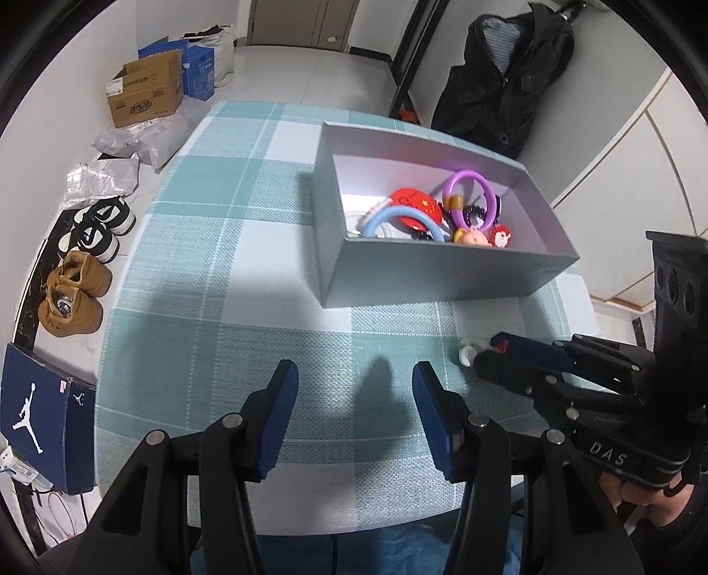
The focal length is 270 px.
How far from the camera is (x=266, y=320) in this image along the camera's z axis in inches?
5.71

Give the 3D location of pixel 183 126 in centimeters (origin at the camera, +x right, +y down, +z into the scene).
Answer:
(-60.2, -62.1, 67.8)

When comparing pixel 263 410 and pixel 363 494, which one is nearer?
pixel 263 410

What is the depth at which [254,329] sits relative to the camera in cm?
14.1

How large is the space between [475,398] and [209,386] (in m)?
0.156

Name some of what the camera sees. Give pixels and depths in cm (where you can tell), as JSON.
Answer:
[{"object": "light blue ring bracelet", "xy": [400, 220]}, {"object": "open grey cardboard box", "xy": [424, 274], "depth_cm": 13.8}, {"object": "small doll-head charm", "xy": [476, 239]}, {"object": "counter", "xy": [230, 247], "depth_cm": 15.8}, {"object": "purple ring bracelet", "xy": [468, 197]}, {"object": "red round badge", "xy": [413, 204], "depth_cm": 19.2}]

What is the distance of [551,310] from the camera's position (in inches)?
8.11

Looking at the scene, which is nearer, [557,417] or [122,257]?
[557,417]

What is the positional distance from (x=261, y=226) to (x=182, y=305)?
74mm

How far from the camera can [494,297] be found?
19.1 centimetres

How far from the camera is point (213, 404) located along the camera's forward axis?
0.118 meters

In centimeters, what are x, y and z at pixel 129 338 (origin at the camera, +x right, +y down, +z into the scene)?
(-12.8, 2.1, 11.6)

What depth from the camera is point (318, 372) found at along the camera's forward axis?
0.459 feet

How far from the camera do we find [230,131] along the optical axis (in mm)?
208

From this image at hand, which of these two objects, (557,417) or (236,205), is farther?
(236,205)

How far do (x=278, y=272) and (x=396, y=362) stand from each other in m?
0.087

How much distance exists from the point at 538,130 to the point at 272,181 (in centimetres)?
56.2

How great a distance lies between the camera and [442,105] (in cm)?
49.2
